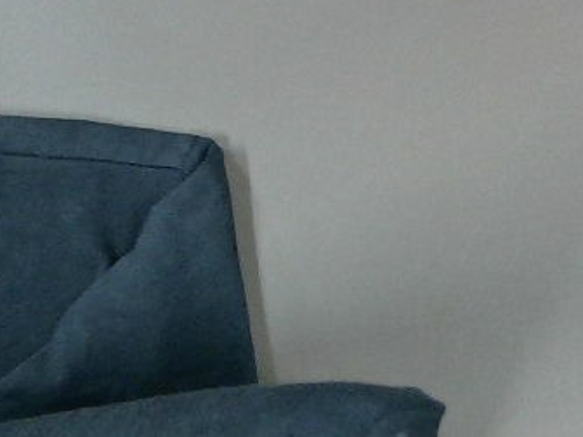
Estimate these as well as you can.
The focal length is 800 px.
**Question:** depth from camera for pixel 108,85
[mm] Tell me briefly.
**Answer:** I'd say 344 mm.

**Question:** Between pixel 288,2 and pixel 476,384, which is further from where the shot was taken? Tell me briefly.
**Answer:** Pixel 288,2 is the more distant one.

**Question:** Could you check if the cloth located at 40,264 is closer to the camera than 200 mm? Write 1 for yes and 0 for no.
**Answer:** 0

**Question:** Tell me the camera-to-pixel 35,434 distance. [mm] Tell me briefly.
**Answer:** Depth: 281 mm.

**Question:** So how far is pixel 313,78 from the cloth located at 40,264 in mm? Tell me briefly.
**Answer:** About 136 mm apart.

